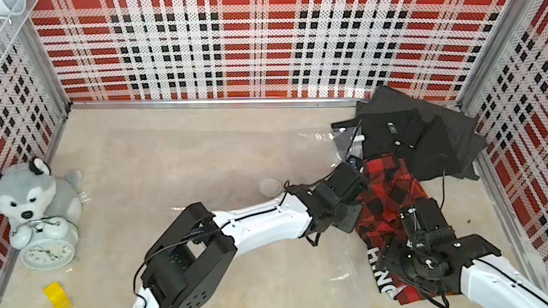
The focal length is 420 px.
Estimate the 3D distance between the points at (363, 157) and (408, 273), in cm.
36.4
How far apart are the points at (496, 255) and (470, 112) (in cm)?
79.0
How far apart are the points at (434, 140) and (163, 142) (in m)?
0.720
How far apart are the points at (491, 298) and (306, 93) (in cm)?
82.5
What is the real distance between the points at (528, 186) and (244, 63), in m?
0.780
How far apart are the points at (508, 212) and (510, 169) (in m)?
0.109
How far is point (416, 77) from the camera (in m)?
1.234
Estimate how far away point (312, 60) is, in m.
1.201
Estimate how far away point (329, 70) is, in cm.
123.5
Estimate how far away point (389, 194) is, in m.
1.010
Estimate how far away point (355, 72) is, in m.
1.236
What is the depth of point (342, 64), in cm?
121.2
